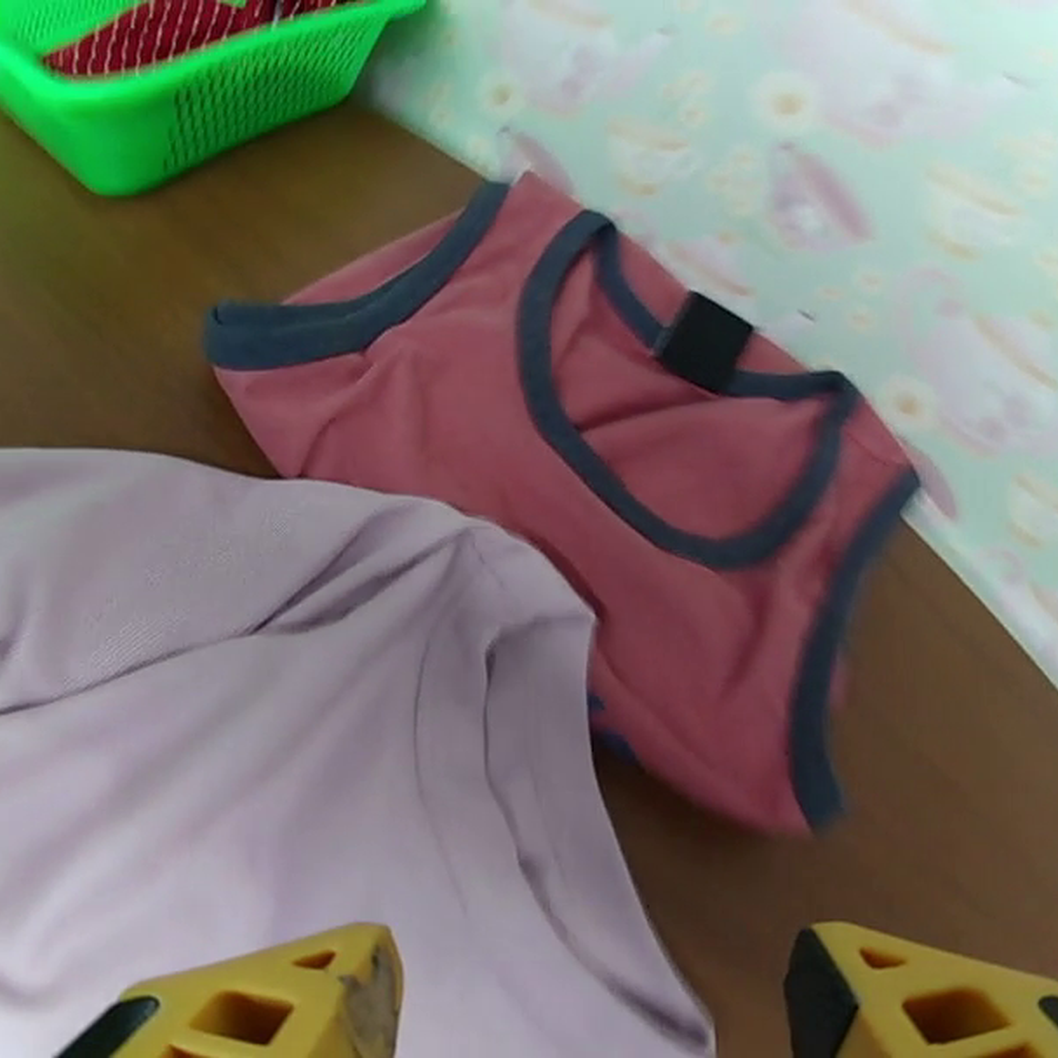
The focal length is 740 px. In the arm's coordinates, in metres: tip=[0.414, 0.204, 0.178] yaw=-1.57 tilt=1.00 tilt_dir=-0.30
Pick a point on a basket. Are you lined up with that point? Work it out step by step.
Basket: pixel (150, 105)
Where the gripper would land if lowered vertically: (422, 921)
Offset right in the picture: about -0.203 m
Offset up in the picture: about 0.314 m
Picture right, in the arm's axes = (cos(yaw), sin(yaw)) = (cos(-1.57), sin(-1.57)) = (0.001, -1.000)
Picture up, in the arm's axes = (-sin(yaw), cos(yaw)) = (1.000, 0.001)
Move = offset right * picture right + offset up * picture up = -0.203 * (0.001, -1.000) + 0.314 * (1.000, 0.001) = (0.314, 0.203) m
Target = tip + move = (0.414, 0.204) + (0.314, 0.203) = (0.728, 0.407) m
Length of the move = sqrt(0.314^2 + 0.203^2) = 0.374 m
Lined up (within 0.02 m)? 0.374 >= 0.02, so no
